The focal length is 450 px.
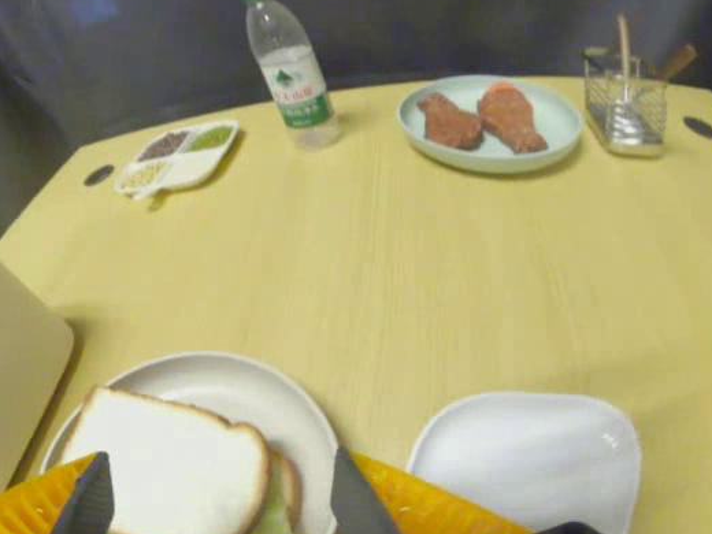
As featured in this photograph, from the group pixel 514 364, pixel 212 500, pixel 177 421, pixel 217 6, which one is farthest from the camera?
pixel 217 6

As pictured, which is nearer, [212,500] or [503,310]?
[212,500]

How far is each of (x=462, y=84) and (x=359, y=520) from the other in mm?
586

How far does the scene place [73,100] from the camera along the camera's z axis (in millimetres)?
719

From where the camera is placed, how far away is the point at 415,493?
0.371ft

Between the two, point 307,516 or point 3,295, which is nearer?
point 307,516

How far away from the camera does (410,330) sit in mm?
322

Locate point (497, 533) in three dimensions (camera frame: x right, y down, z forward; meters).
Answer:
(0.041, 0.073, 0.090)

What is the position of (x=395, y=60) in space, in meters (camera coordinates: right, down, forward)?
(0.087, -0.386, 0.674)

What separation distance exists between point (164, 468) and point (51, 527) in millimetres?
164

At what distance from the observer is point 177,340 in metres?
0.337

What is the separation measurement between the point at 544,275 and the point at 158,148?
532 millimetres

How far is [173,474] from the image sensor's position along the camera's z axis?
0.216m

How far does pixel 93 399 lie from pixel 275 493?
5.86 inches

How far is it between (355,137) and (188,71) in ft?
1.329

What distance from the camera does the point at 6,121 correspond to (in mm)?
661

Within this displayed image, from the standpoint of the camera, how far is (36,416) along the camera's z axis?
268 millimetres

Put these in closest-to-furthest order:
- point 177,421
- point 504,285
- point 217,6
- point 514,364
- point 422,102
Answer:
point 177,421
point 514,364
point 504,285
point 422,102
point 217,6

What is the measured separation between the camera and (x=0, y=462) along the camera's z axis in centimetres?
22.4

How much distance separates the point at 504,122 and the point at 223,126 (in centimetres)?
37.7

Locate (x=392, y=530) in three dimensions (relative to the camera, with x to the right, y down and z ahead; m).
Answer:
(0.013, 0.071, 0.090)

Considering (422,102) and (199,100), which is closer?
(422,102)

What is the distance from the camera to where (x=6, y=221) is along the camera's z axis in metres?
0.706
